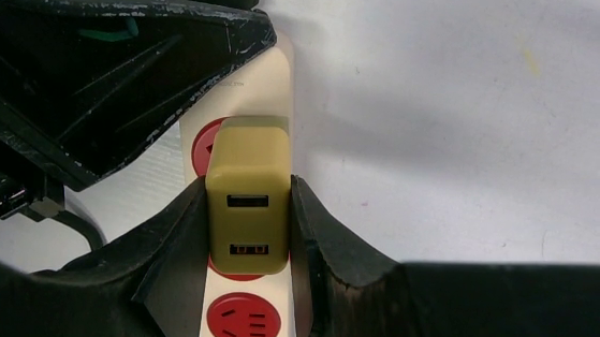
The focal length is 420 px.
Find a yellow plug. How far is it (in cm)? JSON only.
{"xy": [248, 176], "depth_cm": 12.9}
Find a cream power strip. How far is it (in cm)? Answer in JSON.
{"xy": [248, 324], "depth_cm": 19.3}
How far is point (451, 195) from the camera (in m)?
0.188
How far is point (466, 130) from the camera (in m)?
0.175
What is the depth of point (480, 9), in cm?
15.6
